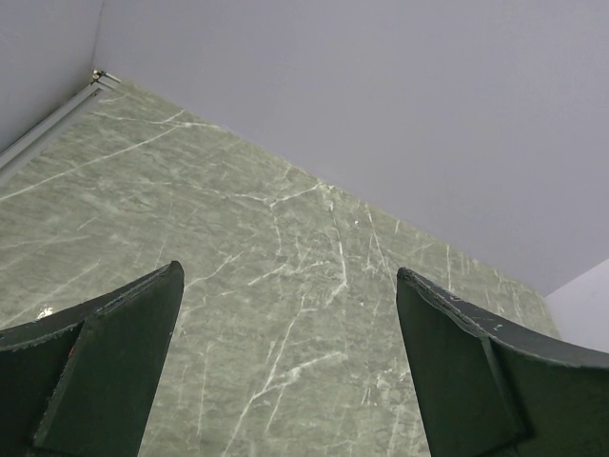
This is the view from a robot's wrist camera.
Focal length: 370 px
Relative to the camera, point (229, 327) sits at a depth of 452 mm.
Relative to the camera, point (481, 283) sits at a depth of 857 mm.
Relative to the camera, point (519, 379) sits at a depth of 65 mm.
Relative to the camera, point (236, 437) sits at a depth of 374 mm.
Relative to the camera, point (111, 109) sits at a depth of 598 mm.
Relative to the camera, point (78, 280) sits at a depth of 395 mm.
